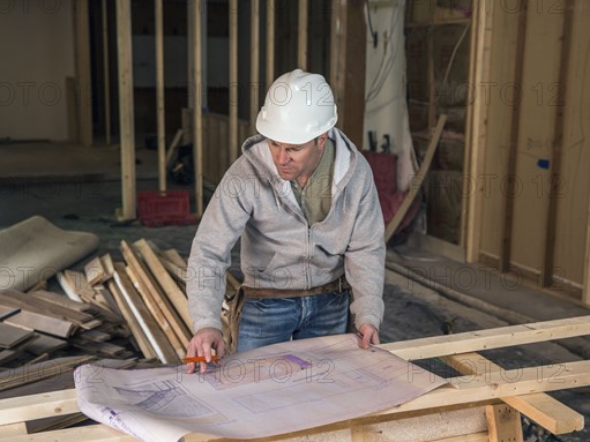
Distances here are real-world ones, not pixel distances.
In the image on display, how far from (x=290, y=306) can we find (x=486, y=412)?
0.80m

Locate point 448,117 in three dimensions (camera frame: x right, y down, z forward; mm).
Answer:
(1325, -896, 6689)

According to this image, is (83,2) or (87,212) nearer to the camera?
(87,212)

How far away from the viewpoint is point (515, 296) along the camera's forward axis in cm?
575

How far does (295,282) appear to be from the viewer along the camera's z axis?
2624 millimetres

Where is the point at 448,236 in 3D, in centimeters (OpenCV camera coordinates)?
(137, 13, 692)

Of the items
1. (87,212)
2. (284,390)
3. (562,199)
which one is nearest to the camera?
(284,390)

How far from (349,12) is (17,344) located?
4.67 m

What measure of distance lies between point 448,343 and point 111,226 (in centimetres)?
602

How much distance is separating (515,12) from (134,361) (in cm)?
403

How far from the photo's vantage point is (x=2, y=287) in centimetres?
520

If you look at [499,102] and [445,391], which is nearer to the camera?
[445,391]

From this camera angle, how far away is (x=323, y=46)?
11913 mm

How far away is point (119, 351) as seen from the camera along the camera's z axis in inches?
172

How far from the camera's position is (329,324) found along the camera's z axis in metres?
2.78

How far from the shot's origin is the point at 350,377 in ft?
6.77

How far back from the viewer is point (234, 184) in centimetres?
241

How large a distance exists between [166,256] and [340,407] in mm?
3924

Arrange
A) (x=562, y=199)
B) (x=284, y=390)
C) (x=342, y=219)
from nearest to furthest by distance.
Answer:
(x=284, y=390) → (x=342, y=219) → (x=562, y=199)

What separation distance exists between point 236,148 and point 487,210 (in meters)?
2.94

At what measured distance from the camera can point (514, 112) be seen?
6059mm

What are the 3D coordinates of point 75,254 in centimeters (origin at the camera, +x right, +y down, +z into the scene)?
(-174, 27, 614)

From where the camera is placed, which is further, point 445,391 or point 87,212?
point 87,212
